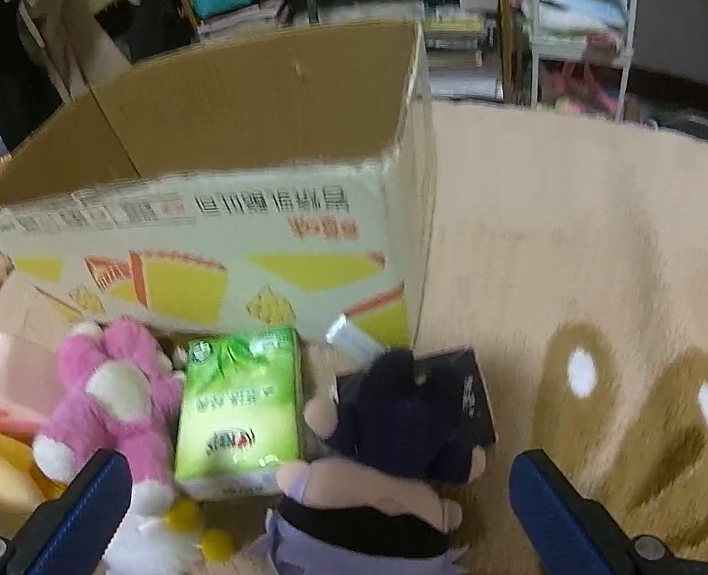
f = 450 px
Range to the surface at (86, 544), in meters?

roughly 0.069 meters

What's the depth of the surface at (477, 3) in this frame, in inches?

roughly 31.6 inches

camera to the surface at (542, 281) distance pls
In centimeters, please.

roughly 23.5 centimeters

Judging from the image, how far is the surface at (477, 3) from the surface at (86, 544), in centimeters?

roughly 104.5 centimeters

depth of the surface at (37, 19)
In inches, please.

roughly 26.1 inches

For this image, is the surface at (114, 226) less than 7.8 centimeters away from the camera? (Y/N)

N

